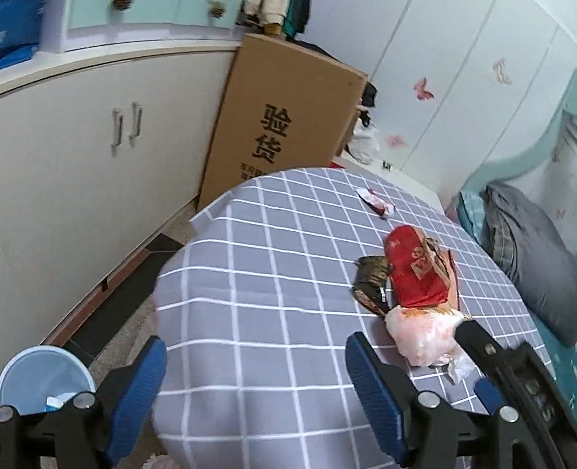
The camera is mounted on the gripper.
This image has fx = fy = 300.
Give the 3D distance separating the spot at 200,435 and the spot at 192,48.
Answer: 88.7 cm
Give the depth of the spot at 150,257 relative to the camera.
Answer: 107.7 cm
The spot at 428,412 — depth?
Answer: 6.5 cm
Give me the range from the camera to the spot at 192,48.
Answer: 70.9 cm
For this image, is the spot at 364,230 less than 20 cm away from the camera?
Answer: Nope
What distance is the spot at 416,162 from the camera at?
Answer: 163.2 cm
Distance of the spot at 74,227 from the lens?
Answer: 61.2 cm
